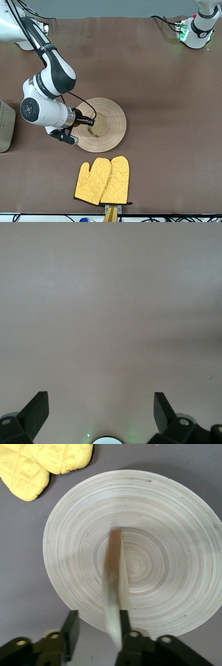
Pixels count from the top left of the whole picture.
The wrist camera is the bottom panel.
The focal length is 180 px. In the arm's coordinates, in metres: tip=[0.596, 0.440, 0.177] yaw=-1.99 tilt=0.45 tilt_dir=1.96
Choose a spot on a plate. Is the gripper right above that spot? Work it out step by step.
Plate: at (171, 556)
Going straight down, the gripper lands at: (107, 602)
Error right in the image ≈ 0.061 m
Error up in the image ≈ -0.006 m, ignoring height (the point only appears above the landing spot because of the viewpoint)
Image right, in the arm's axes = (cos(yaw), sin(yaw)) = (cos(-1.99), sin(-1.99)) = (-0.407, -0.913)
Image up, in the arm's axes = (-sin(yaw), cos(yaw)) = (0.913, -0.407)
Move = error right × image right + error up × image up = 0.061 × (-0.407, -0.913) + (-0.006) × (0.913, -0.407) = (-0.030, -0.053) m
New position = tip + move = (0.596, 0.440) + (-0.030, -0.053) = (0.566, 0.387) m
Length of the move = √((-0.030)² + (-0.053)²) = 0.061 m
Lined up (within 0.02 m)? 0.061 ≥ 0.02, so no
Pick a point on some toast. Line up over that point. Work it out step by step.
Toast: at (113, 581)
Going straight down, the gripper lands at: (107, 602)
Error right in the image ≈ 0.004 m
Error up in the image ≈ 0.020 m
Image right, in the arm's axes = (cos(yaw), sin(yaw)) = (cos(-1.99), sin(-1.99)) = (-0.407, -0.913)
Image up, in the arm's axes = (-sin(yaw), cos(yaw)) = (0.913, -0.407)
Move = error right × image right + error up × image up = 0.004 × (-0.407, -0.913) + 0.020 × (0.913, -0.407) = (0.017, -0.012) m
New position = tip + move = (0.596, 0.440) + (0.017, -0.012) = (0.613, 0.428) m
Length of the move = √(0.017² + (-0.012)²) = 0.021 m
Lined up to begin with (within 0.02 m)? 0.021 ≥ 0.02, so no
